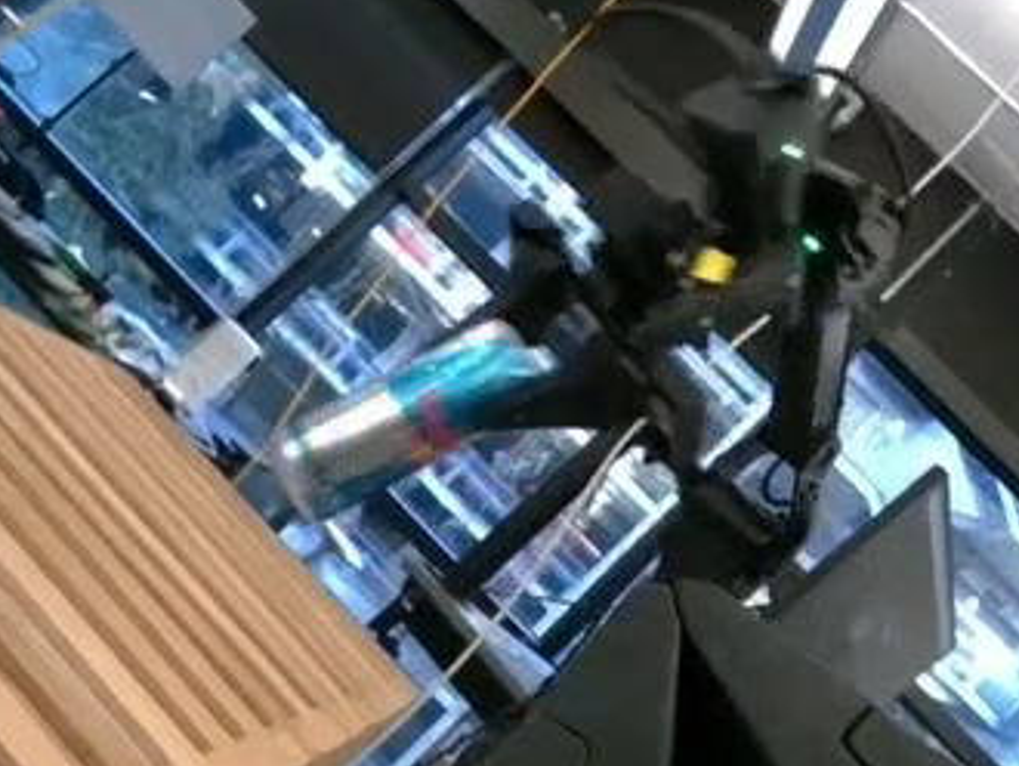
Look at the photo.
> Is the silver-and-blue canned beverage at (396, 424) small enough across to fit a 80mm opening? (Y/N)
Y
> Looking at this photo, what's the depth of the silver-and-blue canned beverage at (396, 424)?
I'd estimate 50.2cm.
